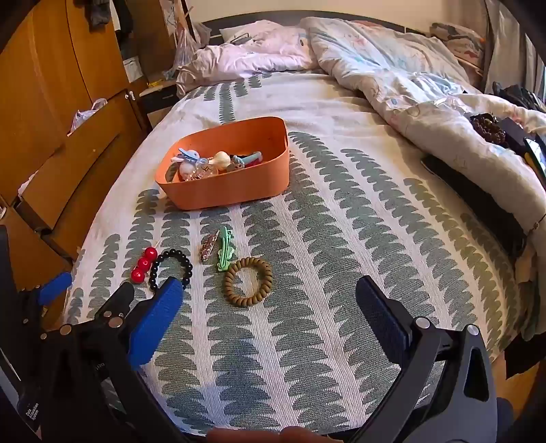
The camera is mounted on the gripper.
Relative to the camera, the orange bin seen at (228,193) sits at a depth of 0.280 m.
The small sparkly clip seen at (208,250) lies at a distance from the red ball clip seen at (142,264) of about 0.093 m.
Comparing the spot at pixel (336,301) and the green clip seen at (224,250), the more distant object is the green clip seen at (224,250).
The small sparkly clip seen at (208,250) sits 0.257 m from the camera.
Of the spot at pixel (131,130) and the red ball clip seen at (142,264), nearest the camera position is the red ball clip seen at (142,264).
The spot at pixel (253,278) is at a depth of 0.229 m.
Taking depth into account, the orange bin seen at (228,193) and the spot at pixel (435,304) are 0.293 m apart.
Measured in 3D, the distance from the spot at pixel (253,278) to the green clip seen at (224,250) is 0.053 m.
